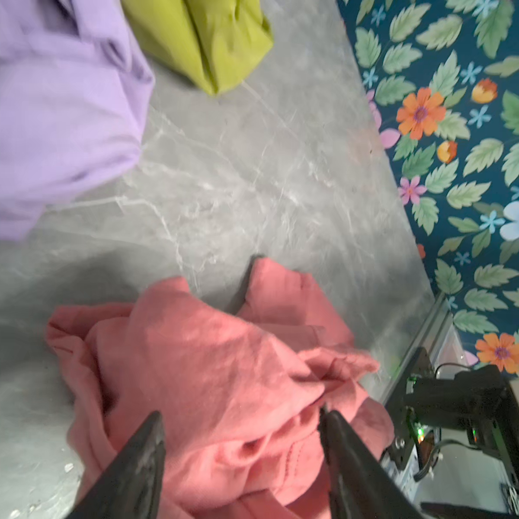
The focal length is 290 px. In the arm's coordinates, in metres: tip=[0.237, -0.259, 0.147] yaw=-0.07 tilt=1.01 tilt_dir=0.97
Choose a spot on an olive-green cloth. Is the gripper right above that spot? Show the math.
Olive-green cloth: pixel (210, 38)
Spot straight below the gripper: (180, 415)
Gap right in the image ≈ 0.006 m
Gap up in the image ≈ 0.237 m
Image right, in the arm's axes = (cos(yaw), sin(yaw)) = (cos(-0.07), sin(-0.07)) = (0.998, -0.070)
Image up, in the arm's axes = (-sin(yaw), cos(yaw)) = (0.070, 0.998)
Move = gap right · image right + gap up · image up = 0.006 · (0.998, -0.070) + 0.237 · (0.070, 0.998) = (0.023, 0.236) m
Target = tip + move = (0.237, -0.259) + (0.023, 0.236) = (0.260, -0.023) m
Length of the move = √(0.023² + 0.236²) = 0.237 m
Lined up (within 0.02 m)? 0.237 ≥ 0.02, so no
